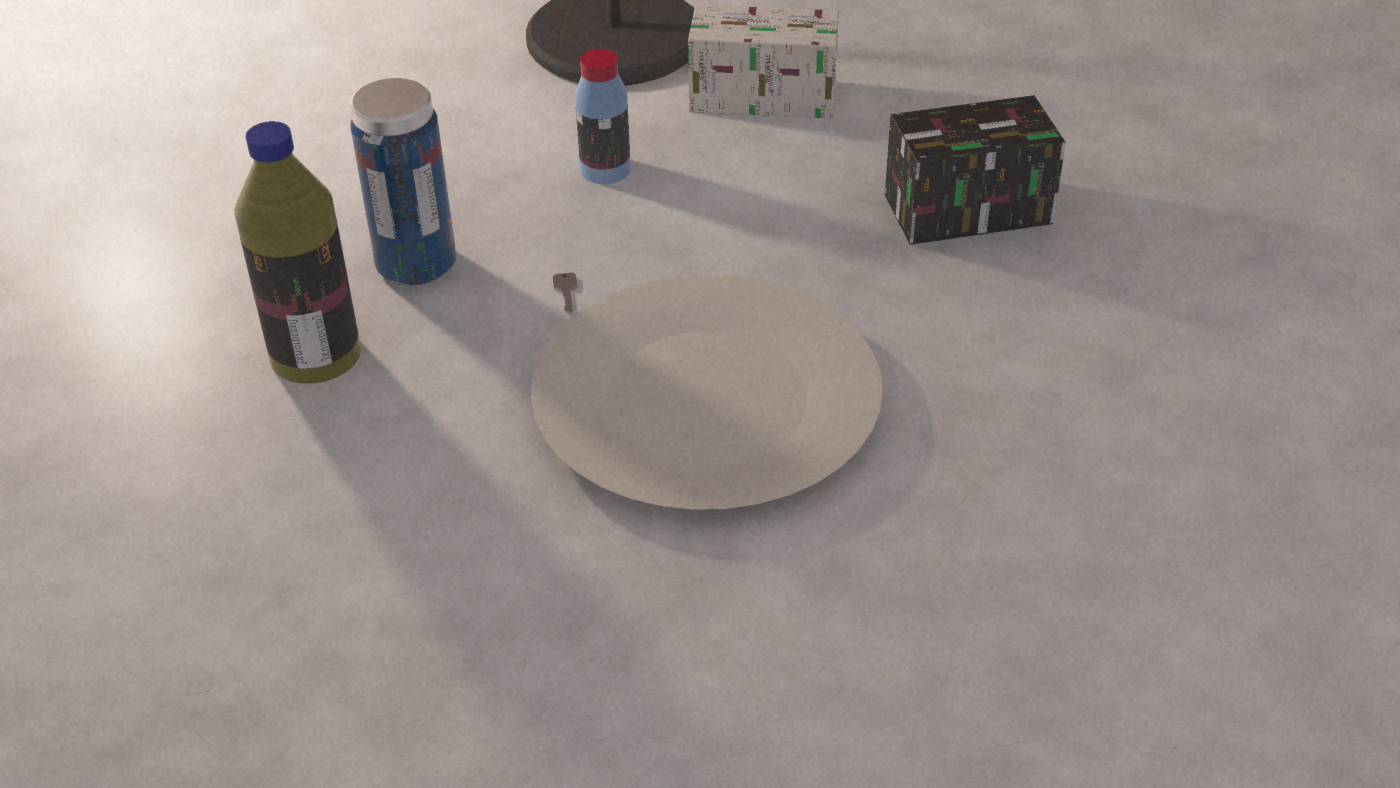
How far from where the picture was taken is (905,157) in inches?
52.79

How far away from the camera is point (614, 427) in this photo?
1209 mm

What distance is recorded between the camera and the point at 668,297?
4.270ft

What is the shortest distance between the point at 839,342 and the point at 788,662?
0.29 meters

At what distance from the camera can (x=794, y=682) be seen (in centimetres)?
104.5

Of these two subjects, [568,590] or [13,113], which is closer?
[568,590]

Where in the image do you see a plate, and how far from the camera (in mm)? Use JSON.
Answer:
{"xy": [706, 391], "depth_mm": 1236}

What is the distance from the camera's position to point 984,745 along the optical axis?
100.8cm

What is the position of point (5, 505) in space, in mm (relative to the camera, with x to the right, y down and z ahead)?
(-472, 76, 1165)

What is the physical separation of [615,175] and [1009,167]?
326mm

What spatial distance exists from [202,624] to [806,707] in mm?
385

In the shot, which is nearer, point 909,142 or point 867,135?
point 909,142

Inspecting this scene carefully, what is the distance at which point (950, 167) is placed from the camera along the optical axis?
52.11 inches

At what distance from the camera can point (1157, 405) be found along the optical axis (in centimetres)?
122.4

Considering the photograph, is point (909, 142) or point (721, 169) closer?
point (909, 142)

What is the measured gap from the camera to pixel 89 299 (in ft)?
4.36

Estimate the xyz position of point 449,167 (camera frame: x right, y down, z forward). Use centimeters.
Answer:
(-21.3, -19.2, 145.6)

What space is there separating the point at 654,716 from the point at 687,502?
16.5cm
